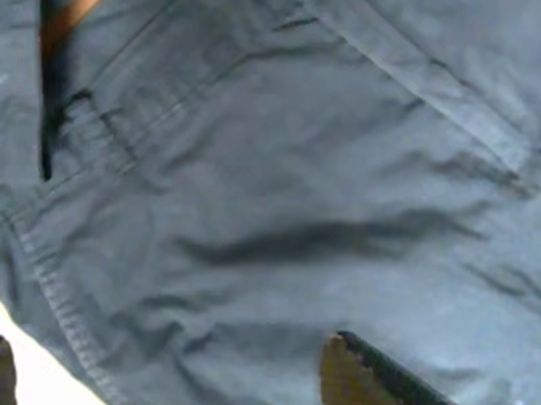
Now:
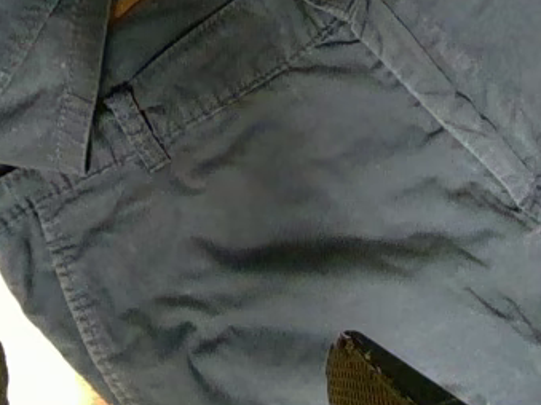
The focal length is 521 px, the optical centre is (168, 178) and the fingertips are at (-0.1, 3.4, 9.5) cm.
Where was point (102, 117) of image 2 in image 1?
[63, 125]
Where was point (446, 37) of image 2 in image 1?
[409, 3]
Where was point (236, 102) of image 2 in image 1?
[197, 96]
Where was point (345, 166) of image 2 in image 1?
[319, 149]
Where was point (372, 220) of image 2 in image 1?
[355, 202]
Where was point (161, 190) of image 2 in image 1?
[133, 192]
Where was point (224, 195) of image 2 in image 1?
[195, 191]
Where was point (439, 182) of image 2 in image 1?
[424, 156]
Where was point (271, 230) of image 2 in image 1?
[248, 222]
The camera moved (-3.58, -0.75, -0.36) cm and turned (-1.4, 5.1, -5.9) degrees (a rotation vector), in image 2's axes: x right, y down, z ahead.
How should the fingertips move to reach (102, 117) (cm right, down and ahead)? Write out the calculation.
Match in image 1: (63, 125)
Lens distortion: small
Without the rotation = (63, 125) rotated by (1.4, -5.1, 5.9) degrees = (20, 98)
Disparity in x = 20 - 102 = -82 px
Pixels from centre = 20 - 168 = -148 px
Depth = (focal length * move right - pixels from centre * move ahead) / disparity = (521 * (-3.58) - (-148) * (-0.36)) / (-82) = (-1865.18 - 53.28) / (-82) = -1918.46 / (-82) = 23.4 cm
Right of the camera = (x - centre x) * depth / focal length = (102 - 168) * 23.4 / 521 = -3.0 cm
Down from the camera = (y - centre y) * depth / focal length = (117 - 178) * 23.4 / 521 = -2.7 cm
Offset = (right, down, depth) - fingertips = (-3.0, -2.7, 23.4) - (-0.1, 3.4, 9.5) = (-2.9, -6.1, 13.9) cm
If I closed now, would that point be between the fingertips? no
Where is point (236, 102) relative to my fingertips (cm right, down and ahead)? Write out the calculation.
Match in image 1: (197, 96)
Lens distortion: small
Without the rotation = (197, 96) rotated by (1.4, -5.1, 5.9) degrees = (160, 84)
Disparity in x = 160 - 236 = -76 px
Pixels from centre = 160 - 168 = -8 px
Depth = (focal length * move right - pixels from centre * move ahead) / disparity = (521 * (-3.58) - (-8) * (-0.36)) / (-76) = (-1865.18 - 2.88) / (-76) = -1868.06 / (-76) = 24.6 cm
Right of the camera = (x - centre x) * depth / focal length = (236 - 168) * 24.6 / 521 = 3.2 cm
Down from the camera = (y - centre y) * depth / focal length = (102 - 178) * 24.6 / 521 = -3.6 cm
Offset = (right, down, depth) - fingertips = (3.2, -3.6, 24.6) - (-0.1, 3.4, 9.5) = (3.3, -7.0, 15.1) cm
If I closed now, would that point be between the fingertips? no
